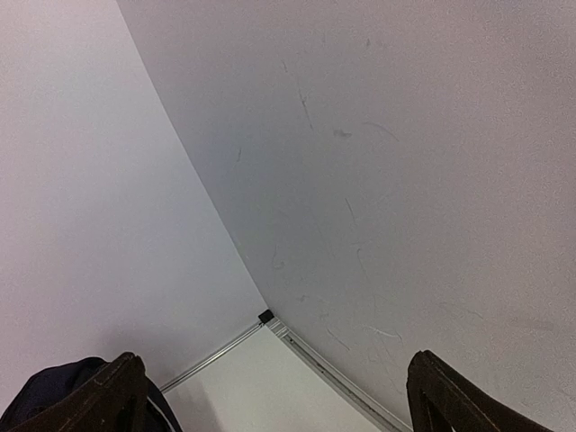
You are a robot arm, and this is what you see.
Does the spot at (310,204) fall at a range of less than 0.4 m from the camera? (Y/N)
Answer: Y.
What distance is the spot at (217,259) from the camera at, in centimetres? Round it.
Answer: About 61 cm.
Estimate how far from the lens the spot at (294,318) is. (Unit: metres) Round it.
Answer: About 0.52 m.
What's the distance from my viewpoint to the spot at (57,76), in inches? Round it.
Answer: About 16 in.
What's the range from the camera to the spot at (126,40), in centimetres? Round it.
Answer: About 45 cm.
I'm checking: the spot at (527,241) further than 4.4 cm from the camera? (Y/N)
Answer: Y.
